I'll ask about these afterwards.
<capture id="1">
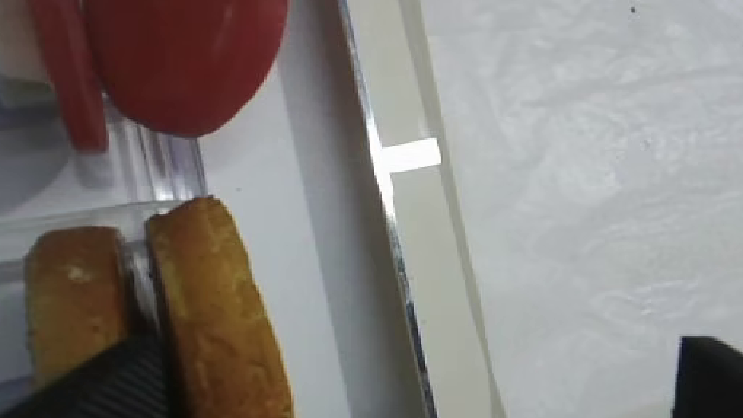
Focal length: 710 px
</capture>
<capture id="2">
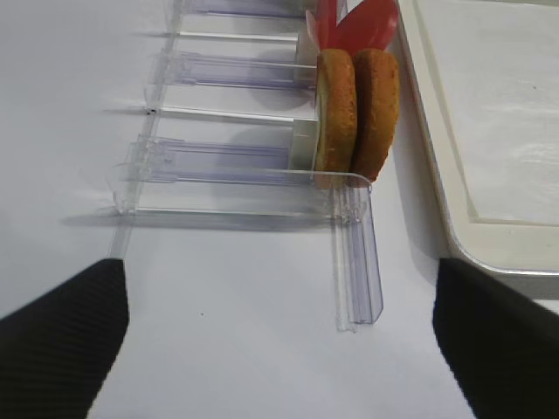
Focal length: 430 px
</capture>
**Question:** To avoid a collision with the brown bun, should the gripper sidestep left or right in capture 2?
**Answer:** Left

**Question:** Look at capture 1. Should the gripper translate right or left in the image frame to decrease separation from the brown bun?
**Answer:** Left

